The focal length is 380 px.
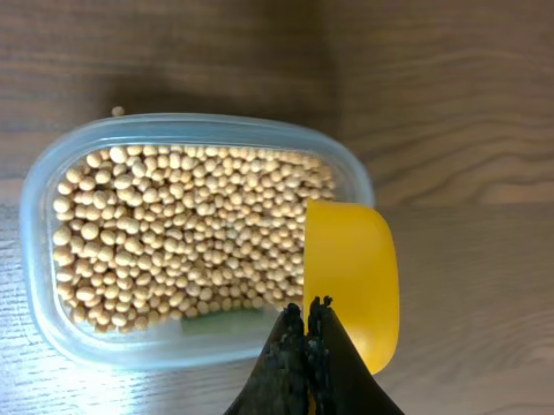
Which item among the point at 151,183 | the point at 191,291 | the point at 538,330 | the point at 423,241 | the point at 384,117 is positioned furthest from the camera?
the point at 538,330

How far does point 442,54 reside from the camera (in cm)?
26.9

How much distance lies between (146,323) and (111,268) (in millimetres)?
34

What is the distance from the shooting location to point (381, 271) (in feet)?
0.379

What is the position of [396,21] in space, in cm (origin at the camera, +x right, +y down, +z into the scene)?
(8.3, -12.9, 25.2)

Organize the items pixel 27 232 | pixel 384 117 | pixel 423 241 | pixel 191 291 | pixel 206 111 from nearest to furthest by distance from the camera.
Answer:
pixel 27 232 → pixel 191 291 → pixel 206 111 → pixel 384 117 → pixel 423 241

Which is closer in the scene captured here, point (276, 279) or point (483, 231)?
point (276, 279)

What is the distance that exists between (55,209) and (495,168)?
31.9 centimetres

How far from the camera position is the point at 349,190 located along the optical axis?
0.658ft

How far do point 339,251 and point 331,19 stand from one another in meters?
0.185

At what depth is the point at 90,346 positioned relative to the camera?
0.174m

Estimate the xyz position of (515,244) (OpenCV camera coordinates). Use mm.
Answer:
(224, 35, 340)

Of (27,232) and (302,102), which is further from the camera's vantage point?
(302,102)

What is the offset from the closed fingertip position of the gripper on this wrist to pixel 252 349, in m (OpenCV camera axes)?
(-0.017, 0.041, 0.104)

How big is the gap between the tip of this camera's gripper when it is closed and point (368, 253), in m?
0.038

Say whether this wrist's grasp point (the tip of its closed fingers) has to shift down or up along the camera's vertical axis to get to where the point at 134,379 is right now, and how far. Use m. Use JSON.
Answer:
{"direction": "down", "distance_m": 0.085}

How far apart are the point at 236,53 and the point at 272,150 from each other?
75mm

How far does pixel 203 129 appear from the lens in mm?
167

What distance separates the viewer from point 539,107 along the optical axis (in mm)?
308

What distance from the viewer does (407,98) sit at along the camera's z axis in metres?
0.270

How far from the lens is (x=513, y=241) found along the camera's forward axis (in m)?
0.338

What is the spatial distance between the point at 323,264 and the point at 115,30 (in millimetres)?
180

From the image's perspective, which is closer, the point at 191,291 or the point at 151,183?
the point at 151,183

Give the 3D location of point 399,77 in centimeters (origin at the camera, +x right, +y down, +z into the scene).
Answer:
(8.8, -9.3, 26.4)

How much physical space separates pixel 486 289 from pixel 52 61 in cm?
38.0

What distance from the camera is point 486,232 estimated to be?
0.325 meters

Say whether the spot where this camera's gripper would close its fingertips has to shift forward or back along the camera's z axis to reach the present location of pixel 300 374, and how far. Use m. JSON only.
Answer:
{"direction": "back", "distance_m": 0.028}
